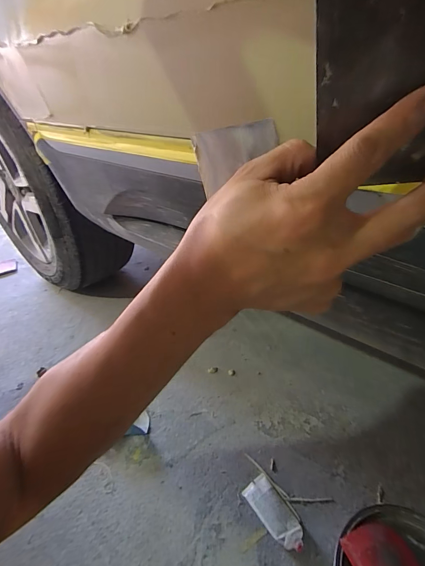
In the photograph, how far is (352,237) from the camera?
0.148 metres

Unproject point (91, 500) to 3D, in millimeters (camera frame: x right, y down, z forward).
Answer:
(-198, 365, 556)

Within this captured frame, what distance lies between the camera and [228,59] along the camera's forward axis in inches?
8.73

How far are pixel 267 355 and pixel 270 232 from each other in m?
0.637

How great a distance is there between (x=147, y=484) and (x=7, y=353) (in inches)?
21.71

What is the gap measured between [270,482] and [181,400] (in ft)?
0.800

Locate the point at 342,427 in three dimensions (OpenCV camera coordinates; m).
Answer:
(0.244, 0.268, 0.569)

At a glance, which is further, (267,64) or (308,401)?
(308,401)

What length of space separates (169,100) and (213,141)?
0.099 meters

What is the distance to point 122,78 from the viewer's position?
12.55 inches

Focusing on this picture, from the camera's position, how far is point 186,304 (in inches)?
7.84

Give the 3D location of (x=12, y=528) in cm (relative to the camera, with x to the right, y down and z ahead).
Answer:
(-15.2, 18.9, 26.1)

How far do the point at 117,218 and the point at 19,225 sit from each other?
0.667m

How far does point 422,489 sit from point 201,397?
0.414 m

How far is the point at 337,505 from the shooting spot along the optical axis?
0.476 meters

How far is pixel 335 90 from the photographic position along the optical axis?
153 millimetres

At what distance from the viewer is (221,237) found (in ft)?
0.552

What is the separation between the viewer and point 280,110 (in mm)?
223

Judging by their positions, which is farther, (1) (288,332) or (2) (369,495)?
(1) (288,332)

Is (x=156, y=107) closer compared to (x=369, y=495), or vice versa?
(x=156, y=107)

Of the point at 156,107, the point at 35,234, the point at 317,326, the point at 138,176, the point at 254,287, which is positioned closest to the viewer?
the point at 254,287

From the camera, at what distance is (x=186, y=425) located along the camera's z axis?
2.092ft

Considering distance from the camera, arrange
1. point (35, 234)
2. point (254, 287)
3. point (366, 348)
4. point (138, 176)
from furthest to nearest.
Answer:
1. point (35, 234)
2. point (366, 348)
3. point (138, 176)
4. point (254, 287)
